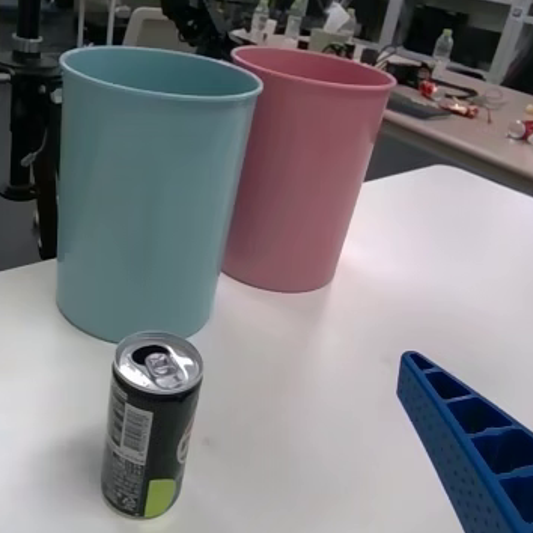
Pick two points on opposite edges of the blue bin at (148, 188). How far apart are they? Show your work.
True size ~ 14.4 cm
Opposite edges: (57, 193), (233, 197)
Size in pixels = sqrt((233 - 57)**2 + (197 - 193)**2) = 176 px
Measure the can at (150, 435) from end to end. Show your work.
True size ~ 11.4 cm
Opposite edges: (142, 520), (161, 333)
Size in pixels = sqrt((161 - 142)**2 + (520 - 333)**2) = 188 px
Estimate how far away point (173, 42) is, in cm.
201.4
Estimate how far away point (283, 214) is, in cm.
57.6
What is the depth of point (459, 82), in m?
2.483
